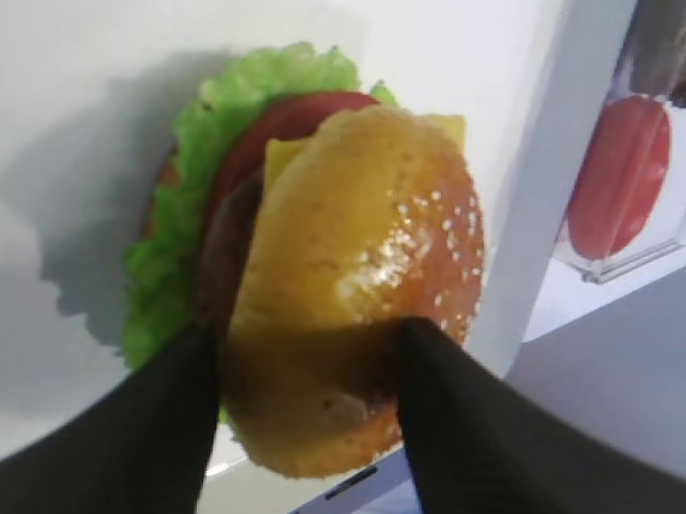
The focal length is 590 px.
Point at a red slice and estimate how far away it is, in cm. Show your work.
Position in the image: (622, 173)
Endpoints: (593, 259), (648, 98)
Size in the image = sqrt((648 - 593)^2 + (259 - 98)^2) = 170 px
Real size: about 7.9 cm
Depth = focal length * real size / size in the image = 590 * 7.9 / 170 = 27.4 cm
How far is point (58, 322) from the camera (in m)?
0.16
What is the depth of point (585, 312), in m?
0.46
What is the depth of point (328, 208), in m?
0.11
